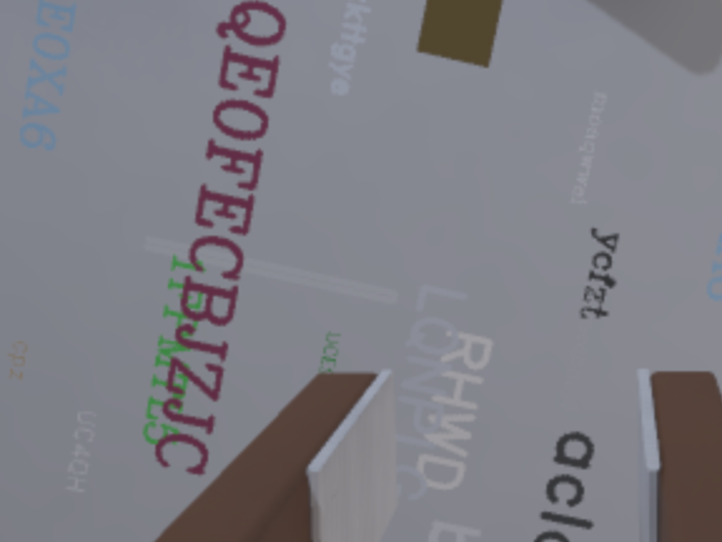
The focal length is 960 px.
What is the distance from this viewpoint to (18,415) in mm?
300

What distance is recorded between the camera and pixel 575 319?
0.838 feet

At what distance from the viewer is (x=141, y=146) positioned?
0.273m

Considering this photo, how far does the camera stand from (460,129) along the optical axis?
0.824ft
